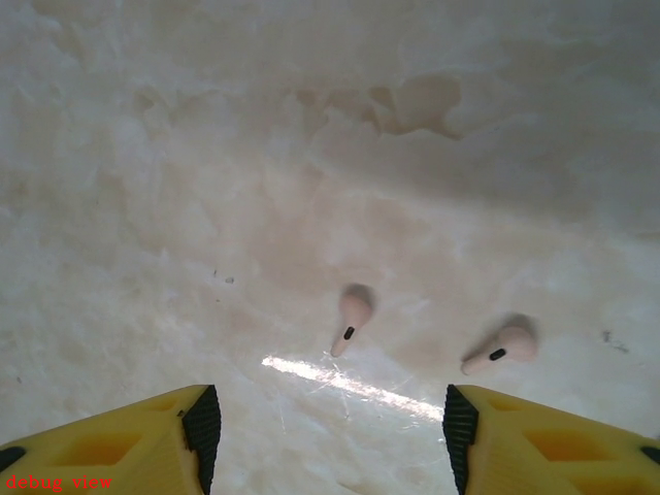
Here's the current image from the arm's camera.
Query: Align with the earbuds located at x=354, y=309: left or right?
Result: Pretty sure it's right.
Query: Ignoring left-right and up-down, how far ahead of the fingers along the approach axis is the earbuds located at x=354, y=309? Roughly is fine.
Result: Around 10 centimetres forward.
